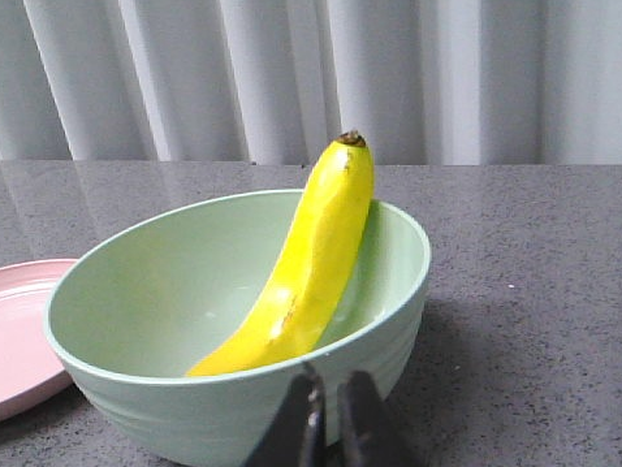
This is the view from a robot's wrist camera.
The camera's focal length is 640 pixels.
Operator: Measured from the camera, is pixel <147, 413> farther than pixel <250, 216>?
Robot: No
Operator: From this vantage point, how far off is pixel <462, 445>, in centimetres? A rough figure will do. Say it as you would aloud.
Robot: Thirty-two centimetres
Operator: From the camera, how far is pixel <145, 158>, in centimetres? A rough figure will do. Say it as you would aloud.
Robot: Eighty-nine centimetres
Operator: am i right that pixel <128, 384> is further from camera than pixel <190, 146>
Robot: No
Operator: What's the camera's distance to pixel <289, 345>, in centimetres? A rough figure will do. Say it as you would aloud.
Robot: Thirty-six centimetres
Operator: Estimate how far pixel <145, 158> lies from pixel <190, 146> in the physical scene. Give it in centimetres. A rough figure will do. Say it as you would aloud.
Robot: Eight centimetres
